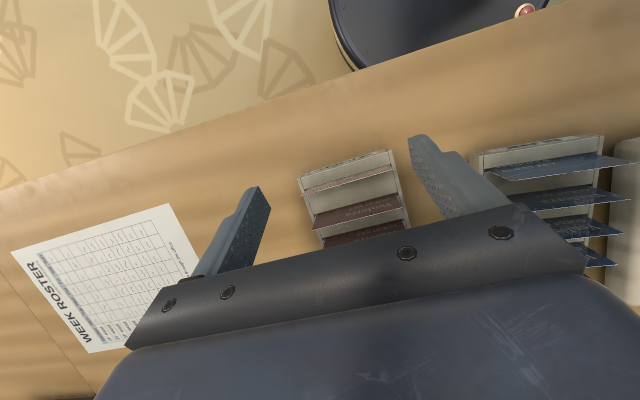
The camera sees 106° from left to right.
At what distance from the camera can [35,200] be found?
336 millimetres

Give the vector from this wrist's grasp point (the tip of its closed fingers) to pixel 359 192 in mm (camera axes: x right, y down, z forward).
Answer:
(33, 7, 100)

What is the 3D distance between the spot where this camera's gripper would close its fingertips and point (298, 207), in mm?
144

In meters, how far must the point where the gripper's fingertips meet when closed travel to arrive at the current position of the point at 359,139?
0.119

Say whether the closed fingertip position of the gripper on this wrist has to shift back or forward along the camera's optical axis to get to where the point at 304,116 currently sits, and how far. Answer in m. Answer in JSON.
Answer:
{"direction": "forward", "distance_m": 0.102}

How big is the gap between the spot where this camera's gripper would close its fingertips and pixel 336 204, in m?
0.109

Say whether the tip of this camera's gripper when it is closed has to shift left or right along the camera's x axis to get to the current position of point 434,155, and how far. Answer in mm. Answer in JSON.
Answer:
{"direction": "right", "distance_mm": 45}

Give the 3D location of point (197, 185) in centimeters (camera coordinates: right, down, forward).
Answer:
(-14.9, -1.8, 29.9)

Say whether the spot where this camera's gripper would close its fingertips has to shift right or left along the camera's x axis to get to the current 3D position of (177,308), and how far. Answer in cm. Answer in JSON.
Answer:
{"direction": "left", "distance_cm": 5.0}

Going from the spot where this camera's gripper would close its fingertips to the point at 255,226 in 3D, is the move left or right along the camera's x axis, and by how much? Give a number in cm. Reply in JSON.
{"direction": "left", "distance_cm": 4.5}

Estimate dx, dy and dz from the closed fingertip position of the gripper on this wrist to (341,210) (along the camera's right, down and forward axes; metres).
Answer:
(0.015, 0.026, 0.102)

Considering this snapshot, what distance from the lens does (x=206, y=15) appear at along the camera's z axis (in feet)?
3.103

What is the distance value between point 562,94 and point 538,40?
0.054m

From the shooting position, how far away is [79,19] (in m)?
1.006

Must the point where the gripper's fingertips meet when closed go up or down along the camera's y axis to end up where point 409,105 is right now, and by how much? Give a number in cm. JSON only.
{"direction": "up", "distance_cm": 7.9}

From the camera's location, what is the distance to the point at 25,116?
118.0 cm

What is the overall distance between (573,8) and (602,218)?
203mm

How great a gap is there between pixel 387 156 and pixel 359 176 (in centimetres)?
3.9

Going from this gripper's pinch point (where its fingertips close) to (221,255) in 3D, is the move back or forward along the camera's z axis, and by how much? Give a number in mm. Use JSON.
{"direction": "back", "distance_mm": 45}

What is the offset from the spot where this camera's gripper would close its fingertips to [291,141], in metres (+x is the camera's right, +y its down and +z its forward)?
(-0.039, -0.049, 0.113)
